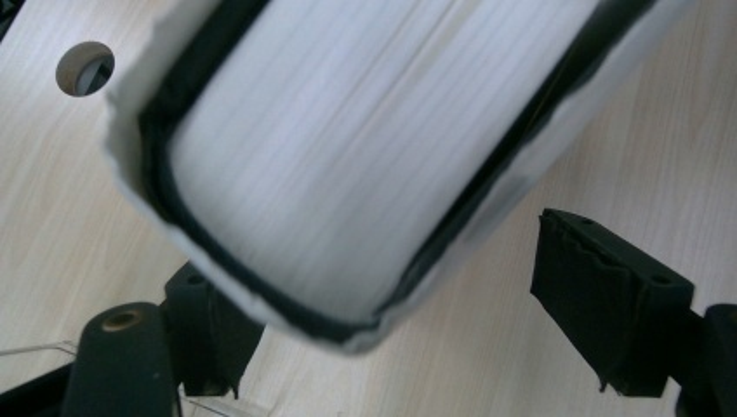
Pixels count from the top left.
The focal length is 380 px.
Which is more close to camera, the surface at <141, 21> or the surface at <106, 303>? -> surface at <106, 303>
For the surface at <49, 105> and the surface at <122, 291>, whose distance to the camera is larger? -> surface at <49, 105>
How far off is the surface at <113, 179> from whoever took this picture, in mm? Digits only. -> 279
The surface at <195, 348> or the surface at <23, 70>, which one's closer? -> surface at <195, 348>
